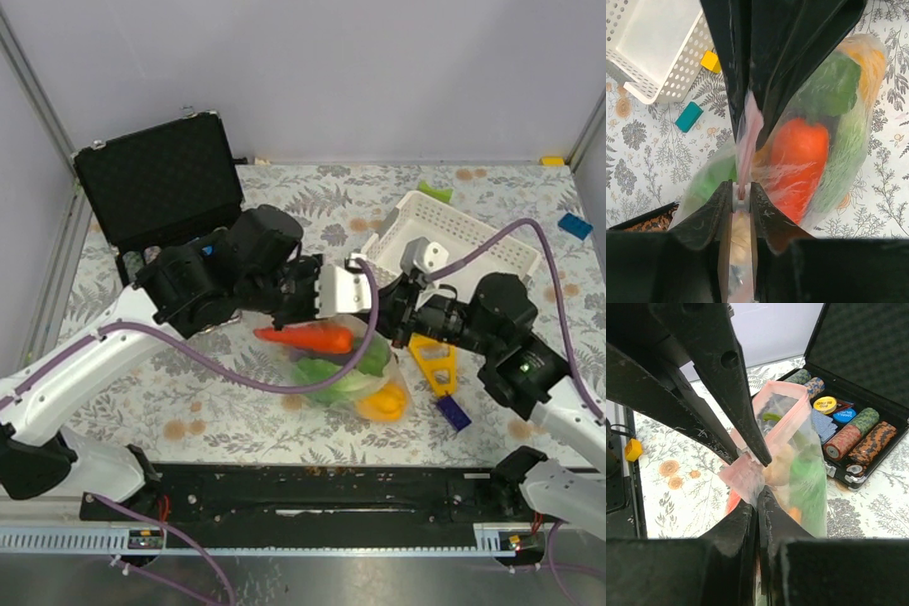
Operator: What's the fingertip-to-target distance if the target is the zipper @ (746, 142)? No need to be exact.
Robot: roughly 4 cm
